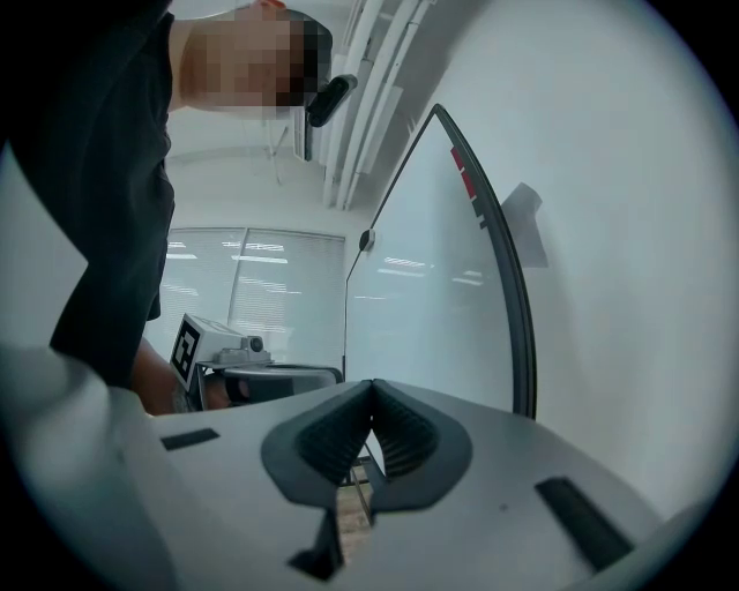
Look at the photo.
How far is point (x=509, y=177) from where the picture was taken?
0.15 m
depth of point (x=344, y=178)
1.56 m
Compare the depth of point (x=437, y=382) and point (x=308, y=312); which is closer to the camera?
point (x=437, y=382)
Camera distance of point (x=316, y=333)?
1.58 m
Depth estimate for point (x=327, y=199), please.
1.84 m
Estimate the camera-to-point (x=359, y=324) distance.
0.85 m
